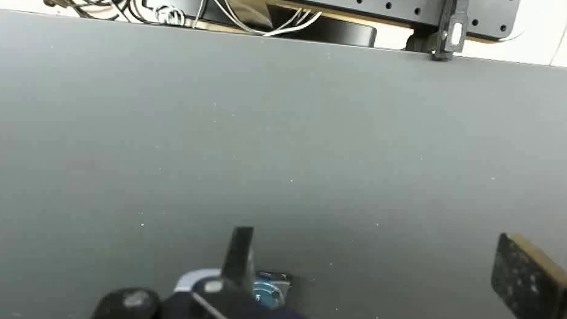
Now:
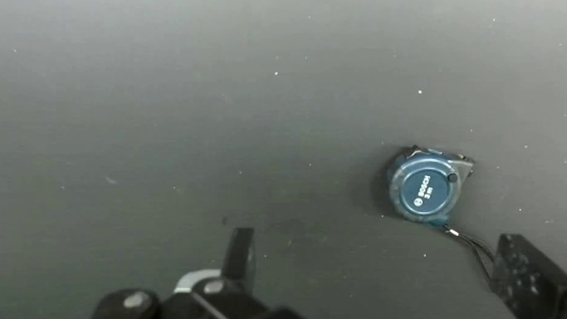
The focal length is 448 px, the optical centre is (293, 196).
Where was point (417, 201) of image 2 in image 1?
hidden
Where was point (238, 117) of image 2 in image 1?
[116, 258]
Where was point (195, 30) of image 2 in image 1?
[77, 198]
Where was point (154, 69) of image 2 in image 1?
[45, 227]
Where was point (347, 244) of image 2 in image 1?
out of view
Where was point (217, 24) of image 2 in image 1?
[93, 193]
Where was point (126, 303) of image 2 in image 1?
on the gripper
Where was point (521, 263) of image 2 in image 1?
on the gripper
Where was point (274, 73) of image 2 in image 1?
[141, 225]
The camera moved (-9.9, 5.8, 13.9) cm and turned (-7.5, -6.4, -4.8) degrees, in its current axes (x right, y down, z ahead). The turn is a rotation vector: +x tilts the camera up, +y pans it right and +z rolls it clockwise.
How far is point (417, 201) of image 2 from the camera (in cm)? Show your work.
Match in image 1: hidden, so can't triangulate
Estimated depth ≈ 37.0 cm
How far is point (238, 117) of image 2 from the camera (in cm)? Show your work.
Match in image 1: (116, 258)
Lens distortion: small
Corrected for the turn = (116, 258) rotated by (7.5, 6.4, 4.8) degrees = (171, 186)
Parallax in y = 186 - 117 = 69 px
Pixels from centre = 186 - 196 = -10 px
Depth = (focal length · move down - pixels from centre · move ahead) / parallax = (448 · 5.8 - (-10) · 13.9) / 69 = (2598.4 - (-139)) / 69 = 2737.4 / 69 = 39.7 cm
